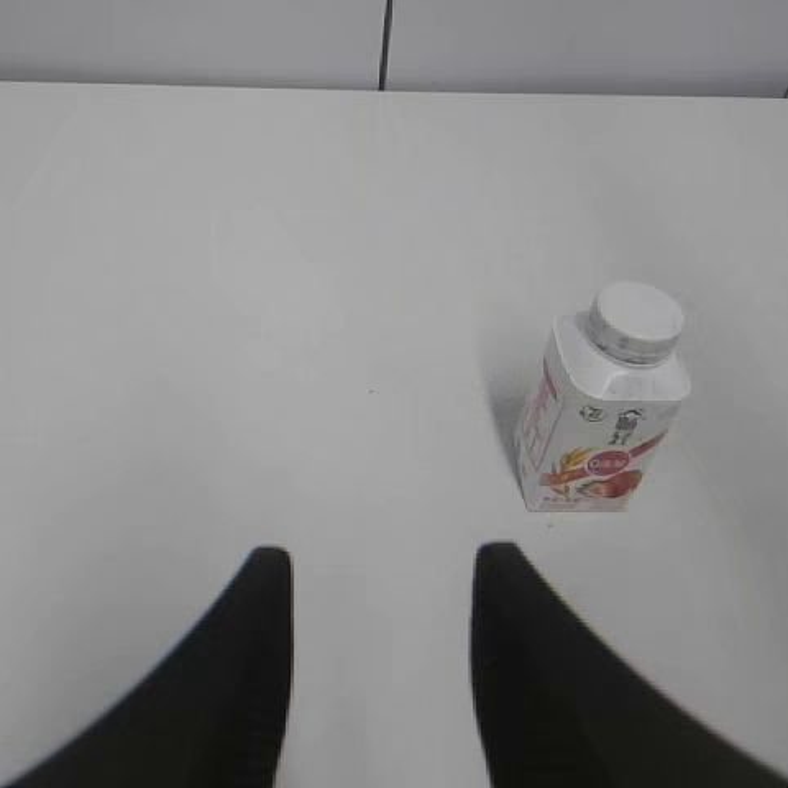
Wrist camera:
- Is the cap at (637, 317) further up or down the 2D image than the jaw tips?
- up
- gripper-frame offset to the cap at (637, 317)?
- right 4.3 in / down 1.0 in / forward 8.9 in
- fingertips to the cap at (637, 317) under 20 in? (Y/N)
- Y
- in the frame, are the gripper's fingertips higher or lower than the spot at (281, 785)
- higher
